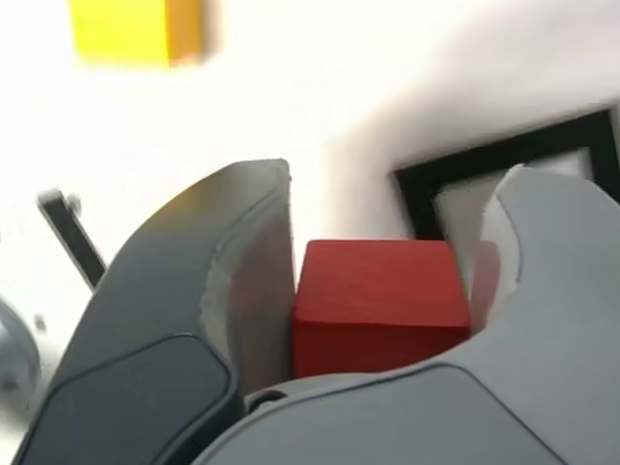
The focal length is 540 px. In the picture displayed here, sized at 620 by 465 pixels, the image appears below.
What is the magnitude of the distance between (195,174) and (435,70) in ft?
0.411

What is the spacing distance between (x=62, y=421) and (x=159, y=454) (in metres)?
0.014

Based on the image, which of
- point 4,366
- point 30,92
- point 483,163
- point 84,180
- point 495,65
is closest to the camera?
point 495,65

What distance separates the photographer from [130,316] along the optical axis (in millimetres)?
78

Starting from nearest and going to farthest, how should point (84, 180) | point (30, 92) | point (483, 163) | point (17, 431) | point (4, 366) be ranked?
point (483, 163), point (30, 92), point (84, 180), point (4, 366), point (17, 431)

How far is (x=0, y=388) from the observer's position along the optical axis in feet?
1.158

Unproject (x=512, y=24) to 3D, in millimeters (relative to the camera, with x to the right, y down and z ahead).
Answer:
(80, -83, 212)

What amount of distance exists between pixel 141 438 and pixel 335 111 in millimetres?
197

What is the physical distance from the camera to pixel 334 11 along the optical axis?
221 mm

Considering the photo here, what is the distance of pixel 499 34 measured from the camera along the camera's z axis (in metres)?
0.214

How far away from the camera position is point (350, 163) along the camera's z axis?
0.828 feet

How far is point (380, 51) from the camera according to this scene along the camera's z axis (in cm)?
22.5

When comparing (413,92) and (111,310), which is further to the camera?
(413,92)

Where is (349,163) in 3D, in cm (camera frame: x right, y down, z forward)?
(1.8, -3.2, 25.2)

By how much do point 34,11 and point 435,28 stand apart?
18.3 centimetres

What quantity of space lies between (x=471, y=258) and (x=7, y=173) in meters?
0.252

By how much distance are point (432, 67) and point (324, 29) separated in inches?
1.91

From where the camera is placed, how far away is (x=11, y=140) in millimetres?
279

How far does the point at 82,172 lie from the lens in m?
0.280

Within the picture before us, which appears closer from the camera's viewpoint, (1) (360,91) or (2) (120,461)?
(2) (120,461)

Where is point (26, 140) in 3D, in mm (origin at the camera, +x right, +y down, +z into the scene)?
(-151, -49, 277)

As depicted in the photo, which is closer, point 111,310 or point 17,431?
point 111,310

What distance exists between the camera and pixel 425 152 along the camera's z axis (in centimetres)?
24.3
